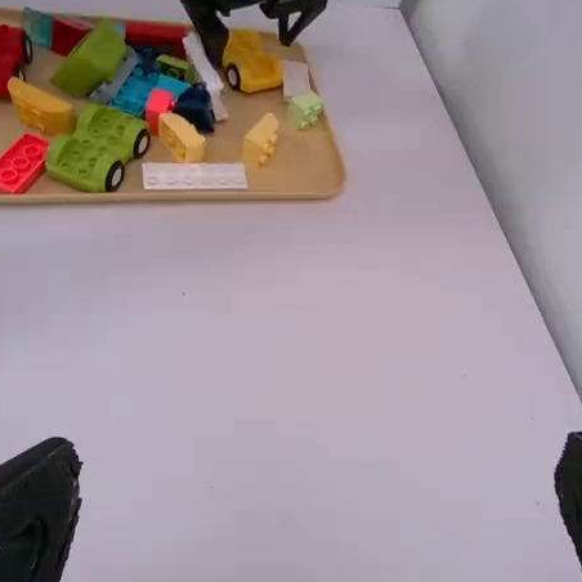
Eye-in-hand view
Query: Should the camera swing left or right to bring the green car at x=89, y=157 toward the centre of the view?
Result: Left.
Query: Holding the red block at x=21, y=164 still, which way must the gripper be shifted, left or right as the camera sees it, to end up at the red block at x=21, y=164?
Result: Left.
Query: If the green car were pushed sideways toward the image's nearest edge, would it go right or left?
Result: Left.
